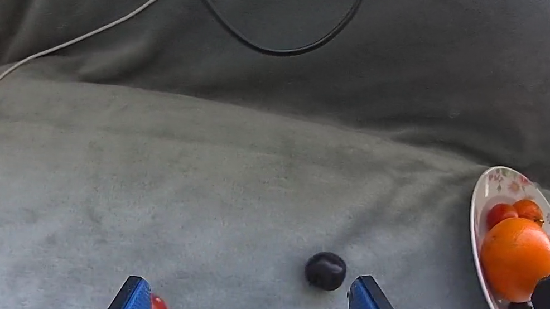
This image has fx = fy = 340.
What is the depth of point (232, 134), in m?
0.242
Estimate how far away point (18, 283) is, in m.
0.161
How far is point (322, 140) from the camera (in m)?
0.259
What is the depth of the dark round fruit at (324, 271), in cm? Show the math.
Physical size ≈ 2.4 cm
Edges: (317, 289), (333, 253)
Size in the image = √((333 − 317)² + (289 − 253)²) = 39 px
Depth = focal length × physical size / size in the image = 340 × 2.4 / 39 = 20.9 cm
